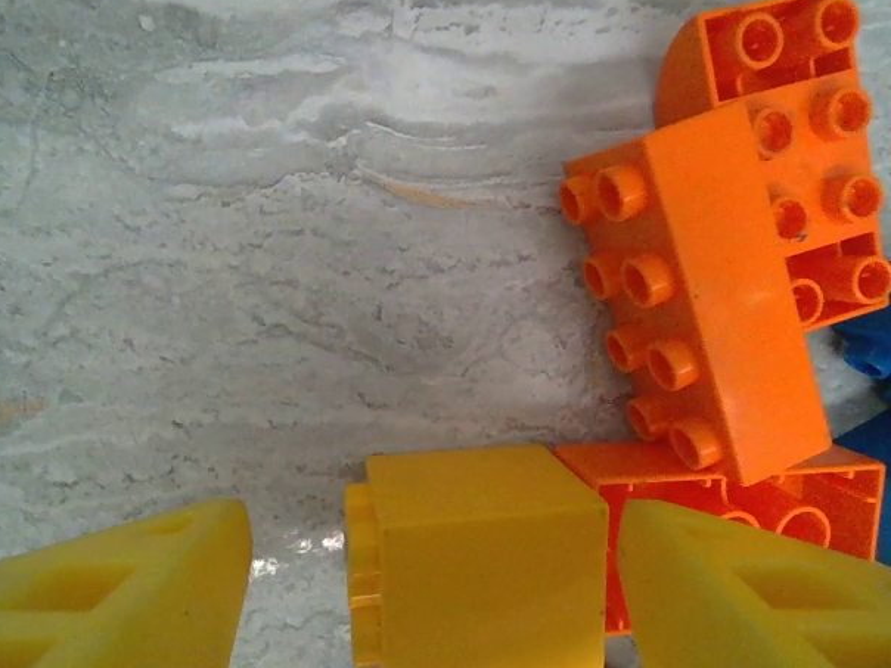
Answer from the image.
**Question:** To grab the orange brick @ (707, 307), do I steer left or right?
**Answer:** Right

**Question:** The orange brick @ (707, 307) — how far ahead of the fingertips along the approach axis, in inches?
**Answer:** 0.7 inches

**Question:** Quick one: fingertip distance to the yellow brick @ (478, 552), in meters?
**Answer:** 0.008 meters

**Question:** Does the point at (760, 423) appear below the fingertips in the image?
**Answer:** No

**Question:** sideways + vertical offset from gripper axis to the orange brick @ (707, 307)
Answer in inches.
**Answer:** Right by 1.8 inches; up by 1.2 inches

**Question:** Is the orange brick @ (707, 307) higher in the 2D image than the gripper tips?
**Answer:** Yes

